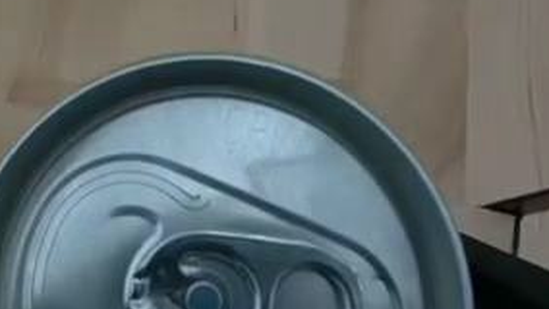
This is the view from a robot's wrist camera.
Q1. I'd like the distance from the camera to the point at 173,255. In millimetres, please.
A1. about 77 millimetres

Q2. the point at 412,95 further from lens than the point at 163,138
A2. yes

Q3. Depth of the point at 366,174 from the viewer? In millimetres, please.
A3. about 85 millimetres

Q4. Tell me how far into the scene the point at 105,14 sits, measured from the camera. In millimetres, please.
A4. about 259 millimetres

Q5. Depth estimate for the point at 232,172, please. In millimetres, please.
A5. about 82 millimetres

